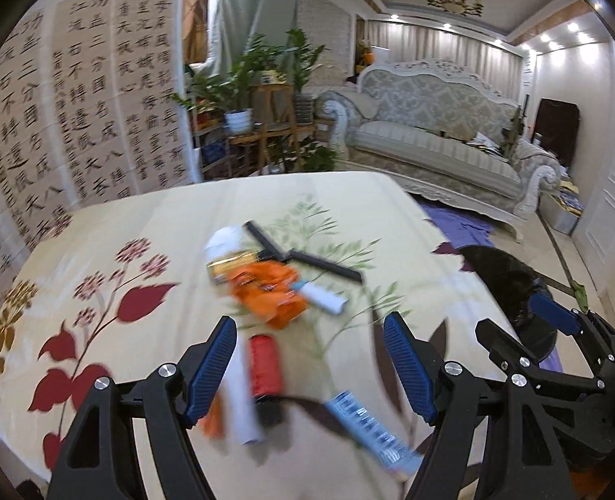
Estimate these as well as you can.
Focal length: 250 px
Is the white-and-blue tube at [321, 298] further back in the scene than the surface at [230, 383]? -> Yes
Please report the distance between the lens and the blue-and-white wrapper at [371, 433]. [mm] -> I'd estimate 134 mm.
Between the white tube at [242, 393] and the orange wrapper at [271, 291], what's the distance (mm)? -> About 83 mm.
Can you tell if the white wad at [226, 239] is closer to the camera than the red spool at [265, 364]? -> No
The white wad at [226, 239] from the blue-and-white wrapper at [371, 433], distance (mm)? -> Just about 231 mm.
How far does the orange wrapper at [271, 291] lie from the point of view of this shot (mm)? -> It's 193 mm away.
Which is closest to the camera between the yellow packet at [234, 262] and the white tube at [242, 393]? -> I'd say the white tube.
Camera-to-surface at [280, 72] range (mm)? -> It's roughly 1143 mm from the lens.
